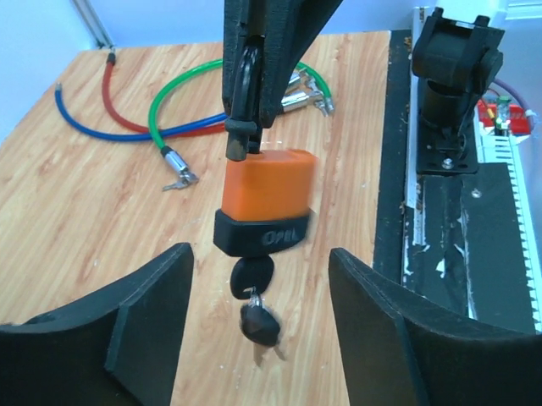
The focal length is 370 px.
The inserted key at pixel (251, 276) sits 6 inches from the camera.
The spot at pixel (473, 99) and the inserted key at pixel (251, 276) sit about 17 inches from each other.
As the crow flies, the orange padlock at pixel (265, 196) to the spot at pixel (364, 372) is 3 inches.
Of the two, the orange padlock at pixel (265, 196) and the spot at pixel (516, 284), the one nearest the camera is the orange padlock at pixel (265, 196).
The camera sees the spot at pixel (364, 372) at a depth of 4 inches.
